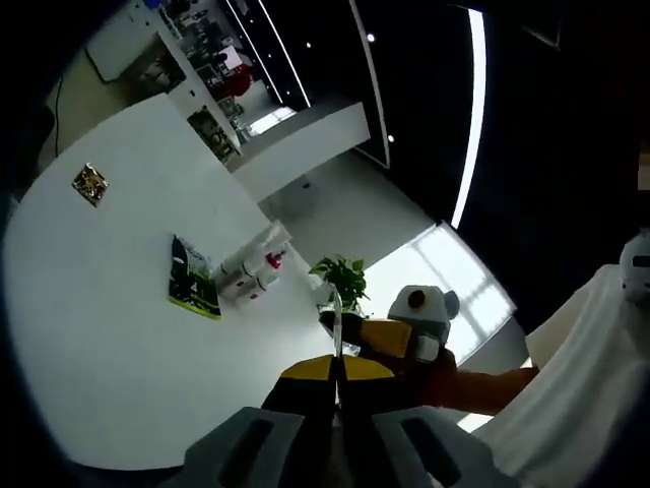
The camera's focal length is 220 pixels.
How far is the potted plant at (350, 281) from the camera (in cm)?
140.6
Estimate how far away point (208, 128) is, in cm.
297.6
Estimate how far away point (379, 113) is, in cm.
251.0
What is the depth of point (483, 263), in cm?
251.9
